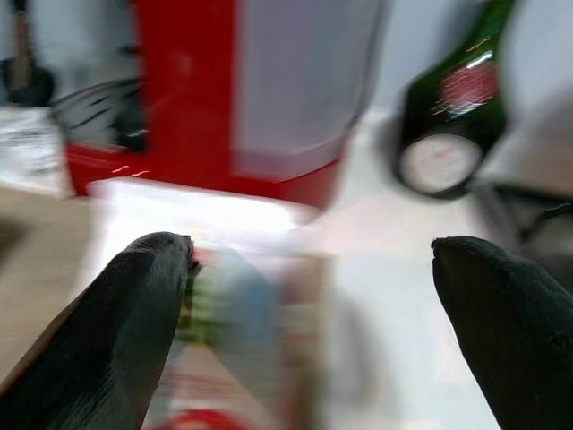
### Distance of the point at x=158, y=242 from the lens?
3.3 inches

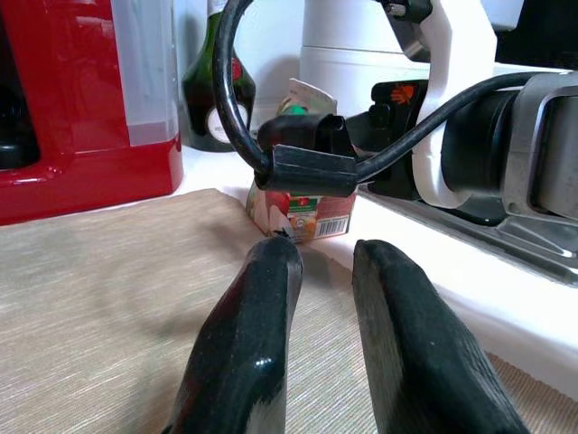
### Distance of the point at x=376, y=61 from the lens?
17.8 inches

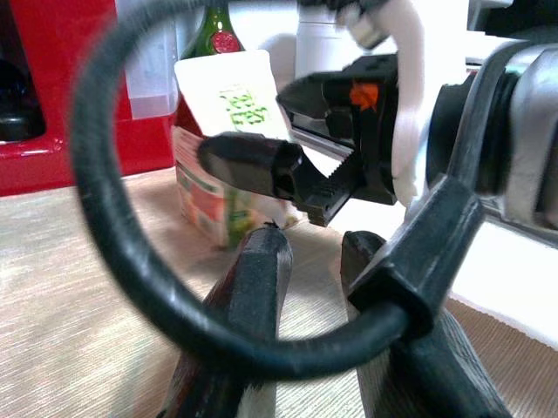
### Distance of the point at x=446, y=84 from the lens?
5.0 inches

